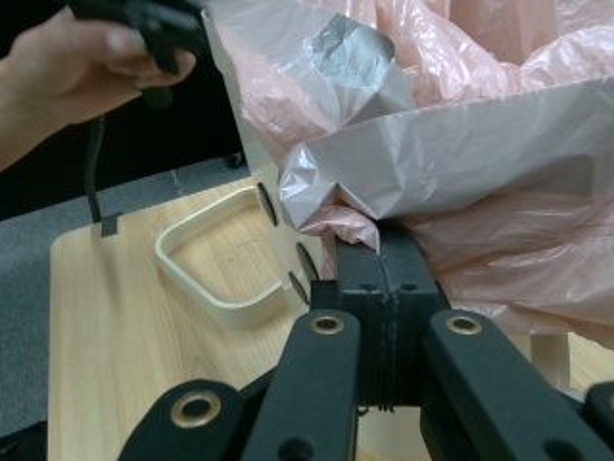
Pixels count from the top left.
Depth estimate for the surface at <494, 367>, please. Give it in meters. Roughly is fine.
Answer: 0.06 m
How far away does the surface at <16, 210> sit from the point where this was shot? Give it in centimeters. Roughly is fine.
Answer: 150 cm
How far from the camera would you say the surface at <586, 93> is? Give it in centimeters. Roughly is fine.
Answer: 9 cm
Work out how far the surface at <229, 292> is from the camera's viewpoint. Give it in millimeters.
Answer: 467 mm
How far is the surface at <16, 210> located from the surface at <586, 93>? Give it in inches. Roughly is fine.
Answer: 70 in
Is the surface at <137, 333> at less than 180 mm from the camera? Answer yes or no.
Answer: no
